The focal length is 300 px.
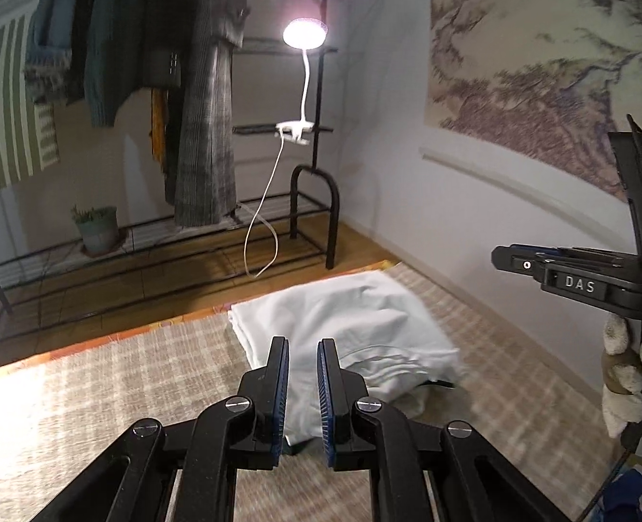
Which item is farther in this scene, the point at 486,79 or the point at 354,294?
the point at 486,79

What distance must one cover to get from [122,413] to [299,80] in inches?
55.34

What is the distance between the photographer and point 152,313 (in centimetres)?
84.7

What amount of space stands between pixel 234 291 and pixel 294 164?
29.86 inches

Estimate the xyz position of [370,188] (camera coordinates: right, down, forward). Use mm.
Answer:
(241, -345, 1382)

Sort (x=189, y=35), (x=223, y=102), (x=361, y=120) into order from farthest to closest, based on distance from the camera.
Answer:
(x=361, y=120) → (x=223, y=102) → (x=189, y=35)

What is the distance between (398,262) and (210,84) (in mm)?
1032

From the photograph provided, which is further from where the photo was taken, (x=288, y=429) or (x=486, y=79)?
(x=486, y=79)

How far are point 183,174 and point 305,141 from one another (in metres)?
0.396

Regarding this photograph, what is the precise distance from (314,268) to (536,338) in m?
0.900

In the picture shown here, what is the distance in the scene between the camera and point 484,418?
30.7 cm

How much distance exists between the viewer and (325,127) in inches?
39.09

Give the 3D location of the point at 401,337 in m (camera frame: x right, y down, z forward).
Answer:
(0.105, 0.096, 0.364)

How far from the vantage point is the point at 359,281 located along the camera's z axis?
438mm

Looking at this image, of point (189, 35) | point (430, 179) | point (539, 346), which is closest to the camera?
point (189, 35)

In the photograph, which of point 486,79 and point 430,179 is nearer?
point 486,79

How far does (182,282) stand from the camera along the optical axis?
1004mm

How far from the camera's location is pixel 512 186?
2.602 feet

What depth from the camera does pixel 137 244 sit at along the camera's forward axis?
816 millimetres

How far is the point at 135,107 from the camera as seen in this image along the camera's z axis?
904mm

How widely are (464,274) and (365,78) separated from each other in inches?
37.99

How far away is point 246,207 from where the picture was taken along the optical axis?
1.110m

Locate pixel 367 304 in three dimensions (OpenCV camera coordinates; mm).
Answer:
(64, 60, 404)
